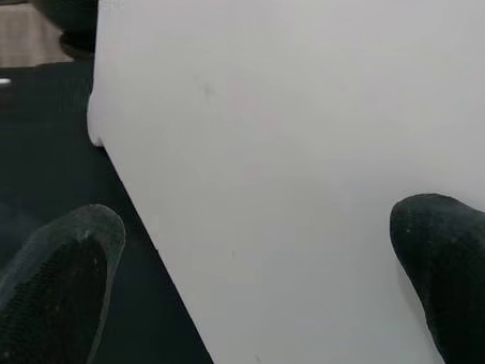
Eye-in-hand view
the spot at (479, 196)–the spot at (276, 80) distance (centimetres) = 8.0
the spot at (116, 180)–the spot at (408, 153) distance (centimetres) = 32.4
the spot at (481, 321)–the spot at (199, 79) distance (centimetres) = 16.4
nearer item, the spot at (199, 79) vs the spot at (481, 321) = spot at (481, 321)
the spot at (276, 80) z-depth (centimetres) = 15.7
the spot at (116, 180) z-depth (centimetres) = 39.5
camera range to the spot at (21, 290) (centimetres) = 6.4
